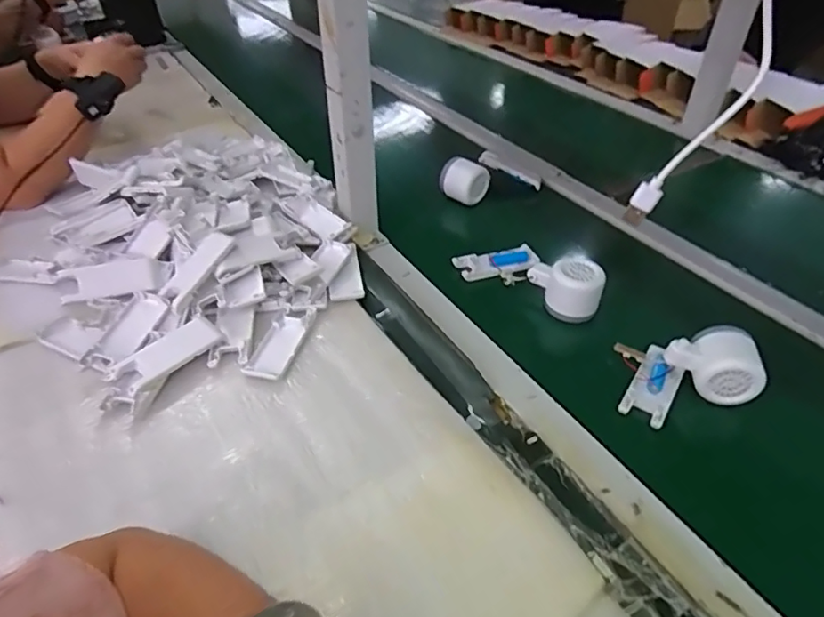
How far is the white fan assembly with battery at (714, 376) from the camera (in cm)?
51.3
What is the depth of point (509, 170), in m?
0.84
